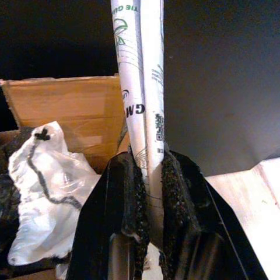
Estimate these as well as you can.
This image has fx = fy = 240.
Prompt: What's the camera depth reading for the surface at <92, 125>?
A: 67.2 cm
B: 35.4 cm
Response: B

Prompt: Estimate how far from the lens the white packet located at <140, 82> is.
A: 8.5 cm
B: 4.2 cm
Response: A

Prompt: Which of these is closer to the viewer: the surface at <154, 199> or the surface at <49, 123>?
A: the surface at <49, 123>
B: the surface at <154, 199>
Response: B

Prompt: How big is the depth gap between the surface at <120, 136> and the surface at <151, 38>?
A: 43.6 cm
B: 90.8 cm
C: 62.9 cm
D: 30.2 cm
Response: D

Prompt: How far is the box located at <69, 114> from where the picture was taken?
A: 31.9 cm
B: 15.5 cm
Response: A

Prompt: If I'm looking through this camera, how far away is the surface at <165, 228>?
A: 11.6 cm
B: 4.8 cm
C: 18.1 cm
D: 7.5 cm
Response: D

